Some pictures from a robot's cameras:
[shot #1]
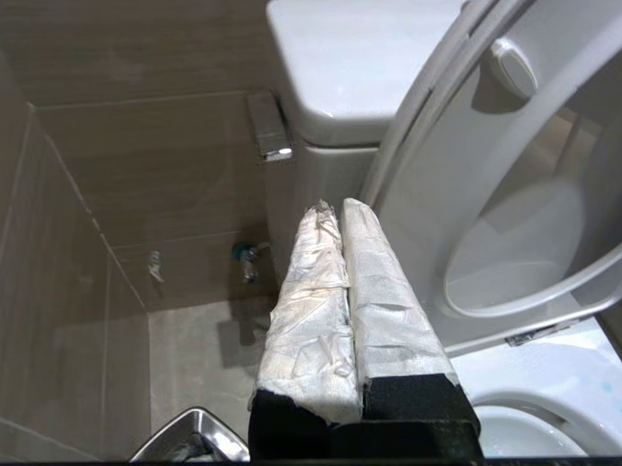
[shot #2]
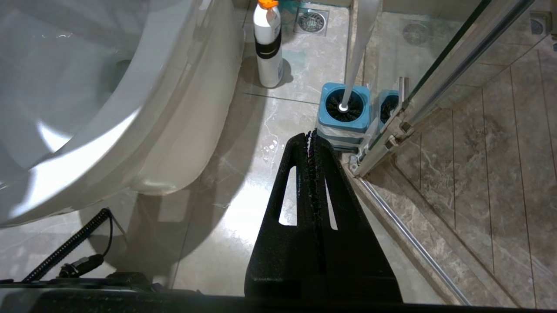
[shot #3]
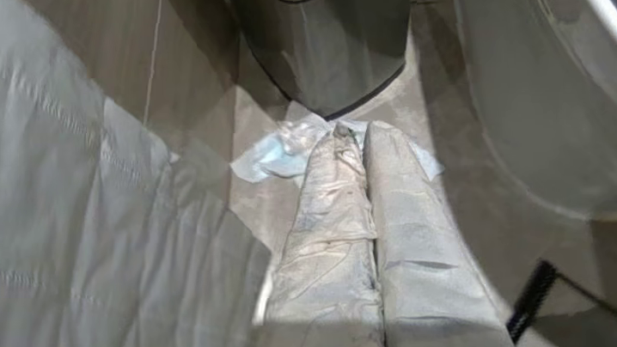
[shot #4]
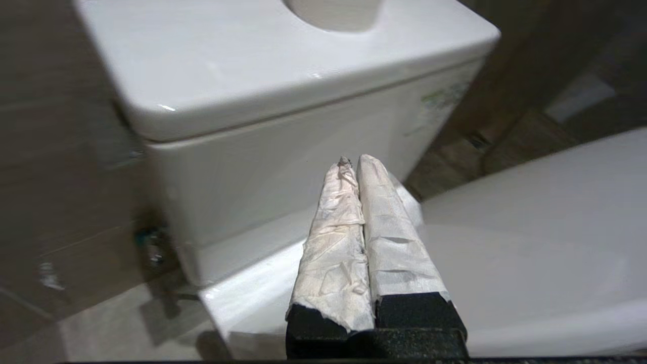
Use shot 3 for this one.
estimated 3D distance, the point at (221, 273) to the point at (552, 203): 52.1 centimetres
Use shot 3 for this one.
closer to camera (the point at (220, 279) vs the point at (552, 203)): the point at (220, 279)
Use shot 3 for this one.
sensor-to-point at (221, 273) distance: 36.4 centimetres
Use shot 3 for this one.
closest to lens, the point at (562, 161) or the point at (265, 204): the point at (562, 161)
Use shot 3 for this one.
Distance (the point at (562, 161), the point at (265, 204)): 39.6 centimetres
